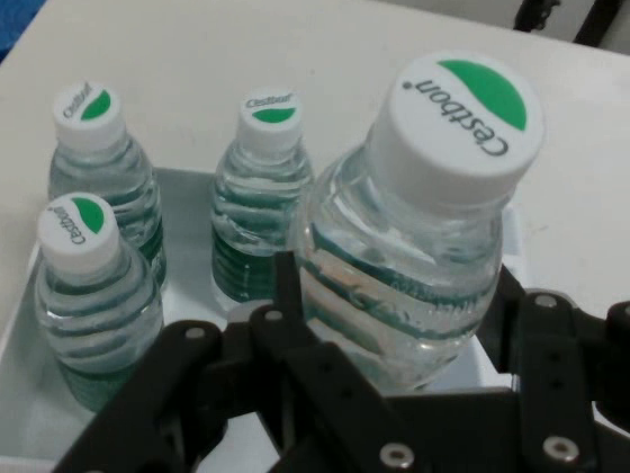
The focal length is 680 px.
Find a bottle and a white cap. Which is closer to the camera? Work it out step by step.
Bottle: at (98, 309), depth ≈ 31.0 cm
White cap: at (456, 135), depth ≈ 13.4 cm
Comparison: 13.4 < 31.0
Closer to the camera: white cap
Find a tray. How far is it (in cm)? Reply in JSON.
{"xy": [28, 421], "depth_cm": 41.7}
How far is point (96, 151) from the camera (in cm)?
32.9
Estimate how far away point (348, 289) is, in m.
0.163
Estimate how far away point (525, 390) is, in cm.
10.9
